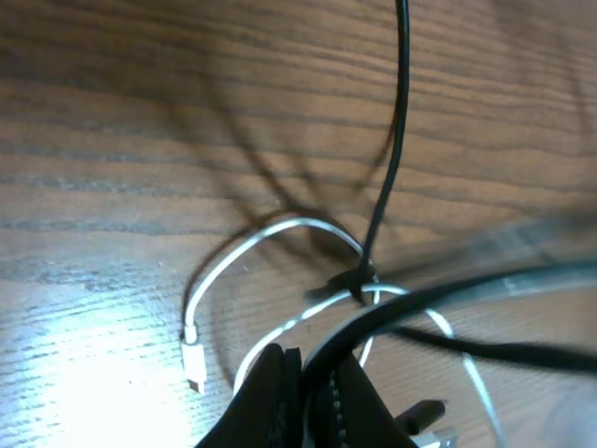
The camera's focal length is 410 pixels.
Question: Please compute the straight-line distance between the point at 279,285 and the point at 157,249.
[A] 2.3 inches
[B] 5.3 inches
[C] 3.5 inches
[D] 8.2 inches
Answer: A

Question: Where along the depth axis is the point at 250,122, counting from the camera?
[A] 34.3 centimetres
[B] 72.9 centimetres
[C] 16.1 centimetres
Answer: C

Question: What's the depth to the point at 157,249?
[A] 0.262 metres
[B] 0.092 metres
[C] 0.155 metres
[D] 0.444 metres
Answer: C

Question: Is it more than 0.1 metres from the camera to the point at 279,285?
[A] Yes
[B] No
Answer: A

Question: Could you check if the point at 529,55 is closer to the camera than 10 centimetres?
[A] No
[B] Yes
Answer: A

